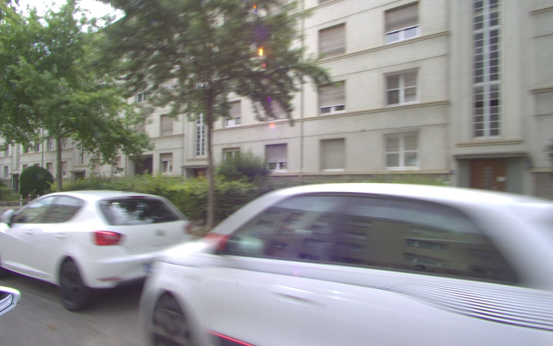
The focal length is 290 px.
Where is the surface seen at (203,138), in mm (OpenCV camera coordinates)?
(-5438, -2456, 21975)

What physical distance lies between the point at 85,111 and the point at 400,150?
1541cm

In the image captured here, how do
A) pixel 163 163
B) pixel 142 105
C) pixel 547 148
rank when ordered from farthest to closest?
pixel 163 163, pixel 547 148, pixel 142 105

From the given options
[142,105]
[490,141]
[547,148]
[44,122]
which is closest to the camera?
[142,105]

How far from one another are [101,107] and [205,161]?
27.1ft

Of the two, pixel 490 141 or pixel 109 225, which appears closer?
pixel 109 225

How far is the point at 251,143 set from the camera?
61.8 ft

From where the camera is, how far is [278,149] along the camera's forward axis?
58.8 feet

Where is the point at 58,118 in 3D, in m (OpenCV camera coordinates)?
(-9.32, -2.24, 12.72)

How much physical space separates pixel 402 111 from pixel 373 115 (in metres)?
1.33

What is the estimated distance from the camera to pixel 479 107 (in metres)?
14.5

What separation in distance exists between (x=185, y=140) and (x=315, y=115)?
10837 mm

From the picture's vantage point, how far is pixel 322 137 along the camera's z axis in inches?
637

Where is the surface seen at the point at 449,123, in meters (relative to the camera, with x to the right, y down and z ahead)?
(7.72, -2.13, 13.03)

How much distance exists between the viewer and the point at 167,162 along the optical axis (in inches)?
953

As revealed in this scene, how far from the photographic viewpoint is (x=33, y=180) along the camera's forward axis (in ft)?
76.0

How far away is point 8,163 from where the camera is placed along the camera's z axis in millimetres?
42280

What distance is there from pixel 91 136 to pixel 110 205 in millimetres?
15045

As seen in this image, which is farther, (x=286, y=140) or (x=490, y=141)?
(x=286, y=140)

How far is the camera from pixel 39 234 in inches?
161

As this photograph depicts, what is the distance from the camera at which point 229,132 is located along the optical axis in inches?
782

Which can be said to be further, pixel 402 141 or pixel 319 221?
pixel 402 141

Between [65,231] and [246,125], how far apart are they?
15767mm
